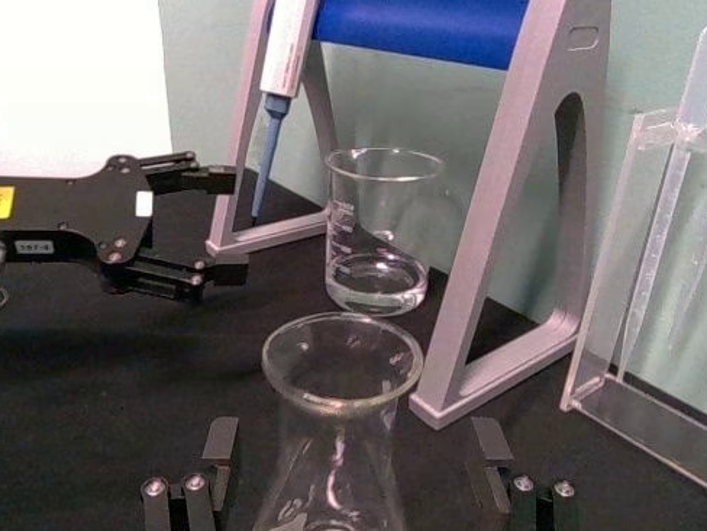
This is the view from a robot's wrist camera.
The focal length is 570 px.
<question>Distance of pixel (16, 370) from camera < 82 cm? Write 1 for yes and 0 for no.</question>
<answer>1</answer>
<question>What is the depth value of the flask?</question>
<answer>about 15.6 cm</answer>
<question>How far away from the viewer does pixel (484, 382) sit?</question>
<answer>about 36.5 cm</answer>
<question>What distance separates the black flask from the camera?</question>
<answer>not in view</answer>
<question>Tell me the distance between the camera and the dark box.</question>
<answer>not visible</answer>
